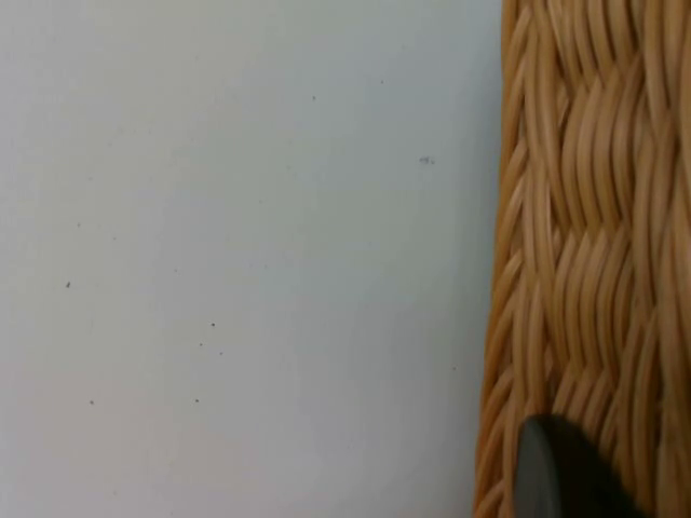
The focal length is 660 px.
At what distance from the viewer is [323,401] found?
20.5 cm

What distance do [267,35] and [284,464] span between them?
0.429ft

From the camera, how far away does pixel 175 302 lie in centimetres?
18.5

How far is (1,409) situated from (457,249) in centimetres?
14.7

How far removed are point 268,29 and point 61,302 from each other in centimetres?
10.0

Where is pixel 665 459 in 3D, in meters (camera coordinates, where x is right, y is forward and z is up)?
(0.051, 0.109, -0.031)

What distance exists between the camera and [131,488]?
7.02 inches

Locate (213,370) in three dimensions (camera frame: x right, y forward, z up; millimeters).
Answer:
(-39, 191, -29)

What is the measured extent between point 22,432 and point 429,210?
0.453 feet

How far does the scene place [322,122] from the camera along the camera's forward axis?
0.696 ft

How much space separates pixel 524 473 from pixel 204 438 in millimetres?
104

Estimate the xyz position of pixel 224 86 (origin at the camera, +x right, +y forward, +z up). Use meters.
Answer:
(-0.037, 0.194, 0.054)

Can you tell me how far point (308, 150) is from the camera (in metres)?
0.209

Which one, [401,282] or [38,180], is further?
[401,282]

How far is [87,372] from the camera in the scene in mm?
173

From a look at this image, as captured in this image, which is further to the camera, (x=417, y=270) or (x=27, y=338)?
(x=417, y=270)

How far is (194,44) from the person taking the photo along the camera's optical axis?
19.0 centimetres

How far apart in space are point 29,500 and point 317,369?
0.084 meters

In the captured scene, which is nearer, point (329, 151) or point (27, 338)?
point (27, 338)

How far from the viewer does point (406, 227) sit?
222mm

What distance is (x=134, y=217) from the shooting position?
18.0cm
